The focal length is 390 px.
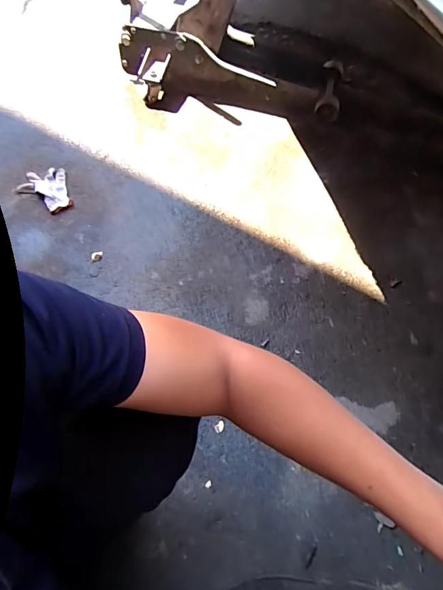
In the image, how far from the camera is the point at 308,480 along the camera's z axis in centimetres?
76.7

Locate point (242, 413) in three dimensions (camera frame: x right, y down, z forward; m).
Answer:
(0.022, 0.121, 0.395)

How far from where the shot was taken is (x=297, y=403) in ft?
1.23

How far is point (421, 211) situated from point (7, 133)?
127.8cm

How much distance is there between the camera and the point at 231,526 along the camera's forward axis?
2.381 ft

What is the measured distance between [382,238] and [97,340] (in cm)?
96.5

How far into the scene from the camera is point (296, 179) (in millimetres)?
1148

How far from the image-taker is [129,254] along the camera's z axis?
1.02m

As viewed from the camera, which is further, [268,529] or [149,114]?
[149,114]

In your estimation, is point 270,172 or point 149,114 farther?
point 149,114

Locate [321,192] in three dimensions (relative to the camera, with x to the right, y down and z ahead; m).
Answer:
(0.291, -0.299, 1.130)

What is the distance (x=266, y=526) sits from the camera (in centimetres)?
72.8

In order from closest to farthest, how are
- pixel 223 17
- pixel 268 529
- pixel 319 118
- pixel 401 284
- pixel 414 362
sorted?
pixel 268 529, pixel 414 362, pixel 401 284, pixel 223 17, pixel 319 118

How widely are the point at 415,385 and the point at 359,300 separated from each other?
0.772 ft

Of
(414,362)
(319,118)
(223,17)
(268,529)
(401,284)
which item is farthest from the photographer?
(319,118)

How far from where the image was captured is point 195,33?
1.22m

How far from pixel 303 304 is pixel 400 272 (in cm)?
28.6

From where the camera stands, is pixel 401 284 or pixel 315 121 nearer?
pixel 401 284

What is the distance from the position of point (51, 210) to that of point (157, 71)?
0.62 m

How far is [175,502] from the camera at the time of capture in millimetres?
743

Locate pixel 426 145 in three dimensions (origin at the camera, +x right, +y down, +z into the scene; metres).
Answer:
(0.666, -0.485, 1.254)

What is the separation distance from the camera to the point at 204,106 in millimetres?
1333

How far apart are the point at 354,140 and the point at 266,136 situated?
28.4 centimetres
